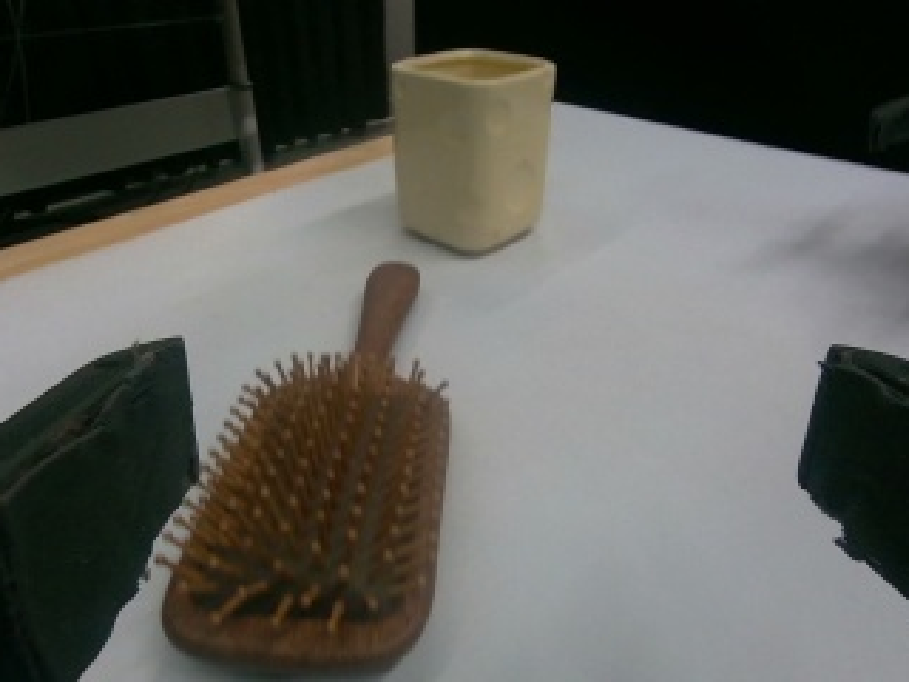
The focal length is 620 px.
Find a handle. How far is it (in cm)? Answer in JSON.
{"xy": [393, 285], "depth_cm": 33.9}
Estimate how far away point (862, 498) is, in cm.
7.8
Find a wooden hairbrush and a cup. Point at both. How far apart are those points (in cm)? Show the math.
Wooden hairbrush: at (305, 566), depth ≈ 18.1 cm
Cup: at (472, 92), depth ≈ 34.4 cm
Difference across the image ≈ 21.3 cm
Depth difference = 34.4 - 18.1 = 16.3 cm
Straight-line distance = √(difference across the image² + depth difference²) = √(21.3² + 16.3²) = 26.8 cm
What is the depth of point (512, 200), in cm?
39.8
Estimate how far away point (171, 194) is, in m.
2.081
